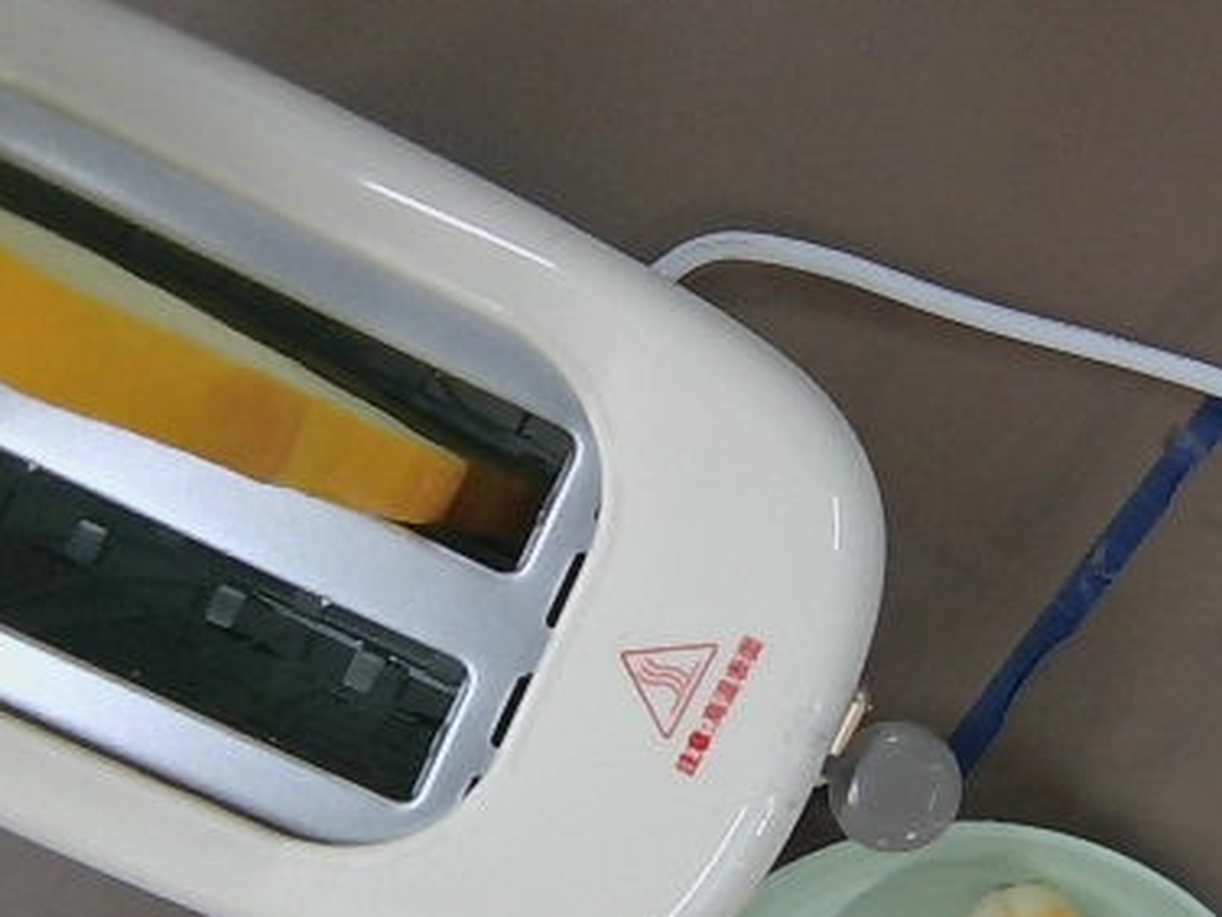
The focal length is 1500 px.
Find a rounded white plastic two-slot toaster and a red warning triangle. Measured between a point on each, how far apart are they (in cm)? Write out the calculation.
Rounded white plastic two-slot toaster: pixel (489, 759), depth ≈ 25.0 cm
Red warning triangle: pixel (667, 677), depth ≈ 24.5 cm
Offset in the image plane ≈ 3.3 cm
Depth offset = 25.0 - 24.5 = 0.5 cm
Straight-line distance = √(offset in the image plane² + depth offset²) = √(3.3² + 0.5²) = 3.3 cm
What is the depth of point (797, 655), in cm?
24.7
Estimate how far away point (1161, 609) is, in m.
0.41
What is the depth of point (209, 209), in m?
0.23
